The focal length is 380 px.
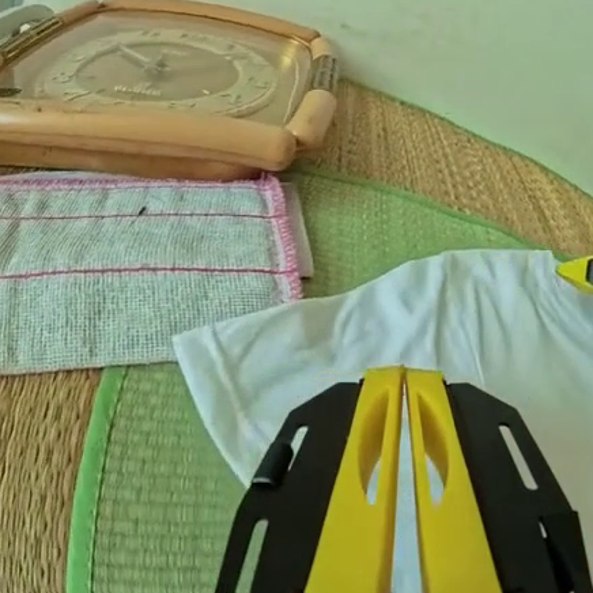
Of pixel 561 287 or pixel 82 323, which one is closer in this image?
pixel 82 323

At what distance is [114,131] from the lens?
314 millimetres

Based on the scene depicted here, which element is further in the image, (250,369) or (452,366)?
(452,366)

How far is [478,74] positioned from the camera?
630 mm

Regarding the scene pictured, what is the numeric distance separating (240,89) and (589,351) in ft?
1.837

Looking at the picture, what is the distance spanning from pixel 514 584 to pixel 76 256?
32.6cm

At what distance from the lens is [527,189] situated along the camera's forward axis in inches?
24.97

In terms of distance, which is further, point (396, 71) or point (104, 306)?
point (396, 71)

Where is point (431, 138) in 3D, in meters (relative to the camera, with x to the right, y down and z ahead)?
(0.217, -0.285, 0.626)

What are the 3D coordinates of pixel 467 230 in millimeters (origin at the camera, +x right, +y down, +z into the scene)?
(218, -94, 473)

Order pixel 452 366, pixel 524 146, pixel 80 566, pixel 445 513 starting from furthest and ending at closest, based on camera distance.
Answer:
pixel 524 146 > pixel 452 366 > pixel 80 566 > pixel 445 513

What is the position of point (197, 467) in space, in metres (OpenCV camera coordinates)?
(-0.067, 0.103, 0.227)

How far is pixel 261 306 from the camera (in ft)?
0.971

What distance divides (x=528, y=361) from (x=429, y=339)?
4.95 inches

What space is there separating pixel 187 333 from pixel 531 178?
0.726 meters

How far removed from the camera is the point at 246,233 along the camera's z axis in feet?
1.111

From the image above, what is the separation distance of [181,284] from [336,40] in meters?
0.573

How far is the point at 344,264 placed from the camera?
0.375 metres

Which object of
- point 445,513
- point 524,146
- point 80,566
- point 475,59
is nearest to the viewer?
point 445,513

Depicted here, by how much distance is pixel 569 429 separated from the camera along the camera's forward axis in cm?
30.3

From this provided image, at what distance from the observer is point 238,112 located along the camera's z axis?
1.420 feet

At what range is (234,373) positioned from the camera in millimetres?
262

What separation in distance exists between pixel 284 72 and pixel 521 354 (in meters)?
0.502
